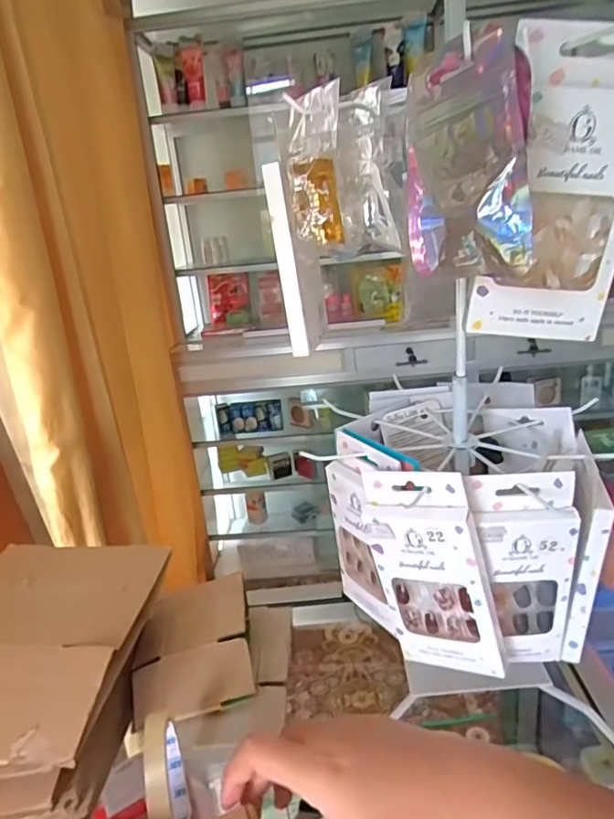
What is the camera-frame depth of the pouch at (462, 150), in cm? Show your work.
Edge pixels: (460, 37), (471, 275)
Real size across the view ≈ 10.3 cm
Apparent size = √((471 − 460)² + (275 − 37)²) = 238 px
Focal length ≈ 560 px
Depth = focal length × real size ÷ apparent size = 560 × 10.3 ÷ 238 = 24.2 cm
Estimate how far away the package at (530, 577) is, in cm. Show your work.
Edge pixels: (519, 473), (544, 662)
Real size across the view ≈ 12.2 cm
Apparent size = √((544 − 519)² + (662 − 473)²) = 191 px
Depth = focal length × real size ÷ apparent size = 560 × 12.2 ÷ 191 = 35.8 cm
